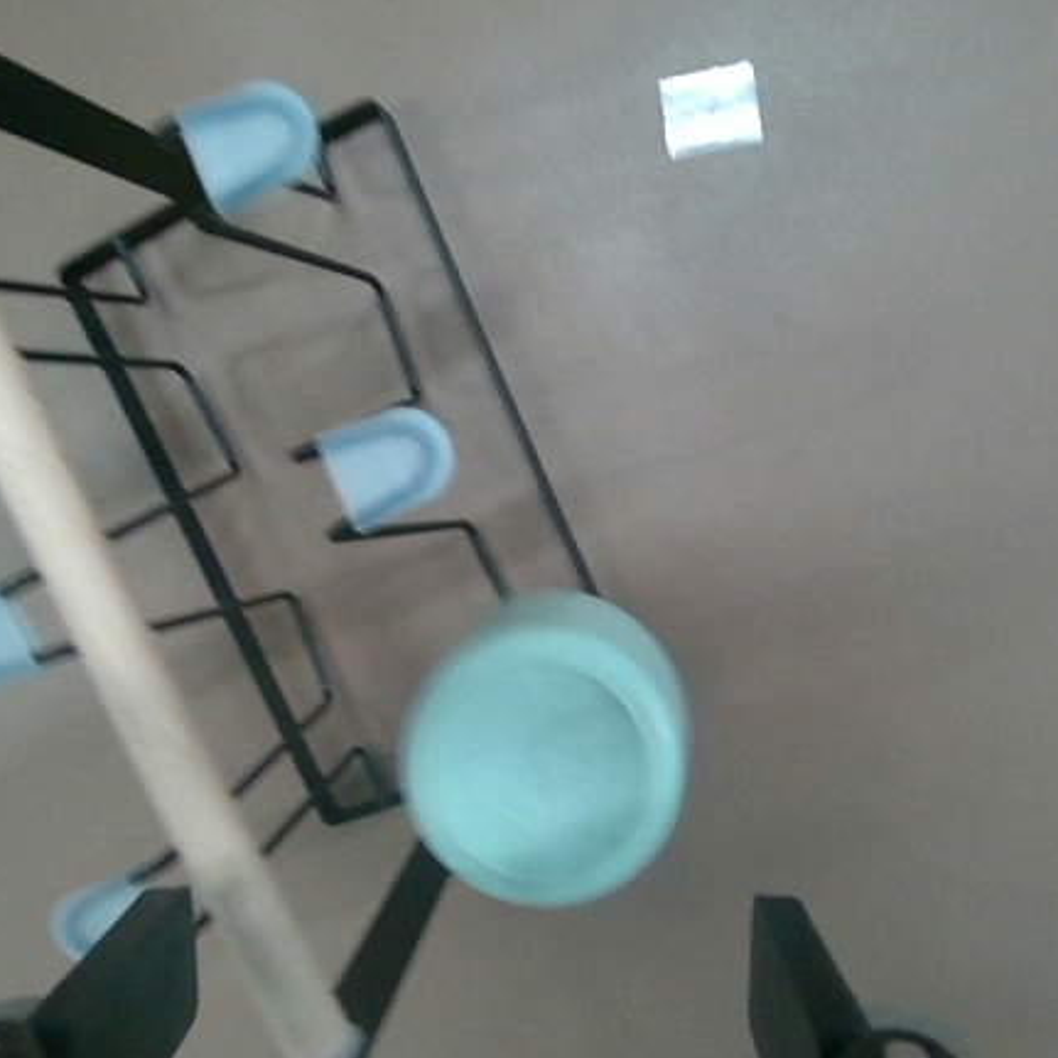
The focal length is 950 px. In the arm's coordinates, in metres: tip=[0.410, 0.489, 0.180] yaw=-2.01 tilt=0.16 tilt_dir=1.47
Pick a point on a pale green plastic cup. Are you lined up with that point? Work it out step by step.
Pale green plastic cup: pixel (543, 749)
Where the gripper would land: (520, 815)
Error right in the image ≈ 0.005 m
Error up in the image ≈ 0.015 m
Image right, in the arm's axes = (cos(yaw), sin(yaw)) = (cos(-2.01), sin(-2.01)) = (-0.425, -0.905)
Image up, in the arm's axes = (-sin(yaw), cos(yaw)) = (0.905, -0.425)
Move = error right × image right + error up × image up = 0.005 × (-0.425, -0.905) + 0.015 × (0.905, -0.425) = (0.011, -0.011) m
Goal = tip + move = (0.410, 0.489) + (0.011, -0.011) = (0.421, 0.478) m
Distance to move = √(0.011² + (-0.011)²) = 0.016 m
Lined up (within 0.02 m)? 0.016 < 0.02, so yes
